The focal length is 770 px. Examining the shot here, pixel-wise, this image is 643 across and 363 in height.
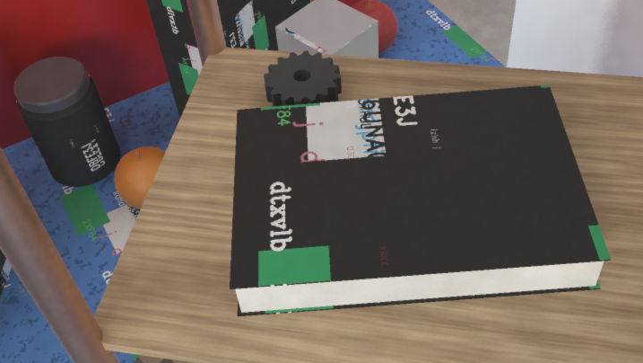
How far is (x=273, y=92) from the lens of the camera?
1.495ft

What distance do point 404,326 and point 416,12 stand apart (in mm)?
738

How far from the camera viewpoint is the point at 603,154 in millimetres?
424

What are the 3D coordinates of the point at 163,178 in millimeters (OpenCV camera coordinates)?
(-88, -2, 434)

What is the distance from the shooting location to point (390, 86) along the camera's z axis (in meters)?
0.471

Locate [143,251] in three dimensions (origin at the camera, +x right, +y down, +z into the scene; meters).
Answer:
(-0.092, 0.036, 0.402)

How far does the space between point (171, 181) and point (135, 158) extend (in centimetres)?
38.6

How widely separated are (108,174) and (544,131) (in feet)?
1.913

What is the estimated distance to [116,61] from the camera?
916 mm

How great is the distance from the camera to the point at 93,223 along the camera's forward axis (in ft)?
2.726

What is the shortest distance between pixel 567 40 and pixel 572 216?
0.880 meters

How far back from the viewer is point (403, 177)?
1.279 feet

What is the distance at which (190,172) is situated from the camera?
43.6 cm

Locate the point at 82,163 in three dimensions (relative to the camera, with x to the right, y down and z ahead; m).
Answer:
(-0.256, -0.020, 0.834)

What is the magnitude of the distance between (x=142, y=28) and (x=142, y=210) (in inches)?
21.00

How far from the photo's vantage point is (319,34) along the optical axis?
2.272ft

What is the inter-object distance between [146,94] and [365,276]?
0.670 metres

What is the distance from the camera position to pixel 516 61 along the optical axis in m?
1.320
